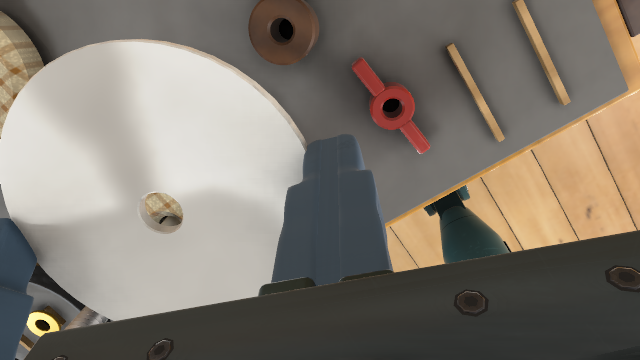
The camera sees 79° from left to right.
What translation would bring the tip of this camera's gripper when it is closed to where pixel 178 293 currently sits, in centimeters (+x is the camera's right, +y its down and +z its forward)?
(-6.9, 5.8, 2.0)

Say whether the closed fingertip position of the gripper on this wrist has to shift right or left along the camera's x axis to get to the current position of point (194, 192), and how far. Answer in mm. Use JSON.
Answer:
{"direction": "left", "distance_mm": 55}

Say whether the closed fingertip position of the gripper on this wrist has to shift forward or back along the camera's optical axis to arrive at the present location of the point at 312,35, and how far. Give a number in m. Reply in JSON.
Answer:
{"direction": "forward", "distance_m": 0.145}

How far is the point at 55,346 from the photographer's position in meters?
0.07

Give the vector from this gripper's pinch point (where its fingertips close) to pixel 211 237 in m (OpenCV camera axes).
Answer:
(-0.051, 0.032, 0.007)

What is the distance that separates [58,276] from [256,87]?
4.97 inches

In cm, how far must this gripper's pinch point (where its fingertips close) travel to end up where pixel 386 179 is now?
24.0

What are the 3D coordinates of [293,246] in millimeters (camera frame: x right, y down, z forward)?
(-7, 17, 98)

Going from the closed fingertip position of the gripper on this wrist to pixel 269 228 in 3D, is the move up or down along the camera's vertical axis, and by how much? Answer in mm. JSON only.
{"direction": "down", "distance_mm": 28}

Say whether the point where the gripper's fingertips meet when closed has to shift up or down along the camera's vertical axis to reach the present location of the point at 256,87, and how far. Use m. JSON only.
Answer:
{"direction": "up", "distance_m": 0.024}

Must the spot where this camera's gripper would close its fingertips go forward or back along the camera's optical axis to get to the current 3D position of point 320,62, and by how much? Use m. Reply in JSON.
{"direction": "forward", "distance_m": 0.194}

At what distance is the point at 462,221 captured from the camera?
71.5cm

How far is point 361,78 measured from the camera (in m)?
0.32

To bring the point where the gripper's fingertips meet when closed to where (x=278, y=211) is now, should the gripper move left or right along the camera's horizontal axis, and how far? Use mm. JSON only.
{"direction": "left", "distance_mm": 23}

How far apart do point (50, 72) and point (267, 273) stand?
0.11m

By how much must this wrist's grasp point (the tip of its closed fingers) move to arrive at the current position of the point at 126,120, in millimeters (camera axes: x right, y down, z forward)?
(-77, -14, -10)

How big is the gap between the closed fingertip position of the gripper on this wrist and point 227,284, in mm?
72

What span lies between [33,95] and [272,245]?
0.10 metres

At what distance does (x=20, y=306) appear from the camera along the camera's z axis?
154 mm

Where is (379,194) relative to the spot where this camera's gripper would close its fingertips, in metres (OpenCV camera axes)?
(0.054, 0.023, 0.240)
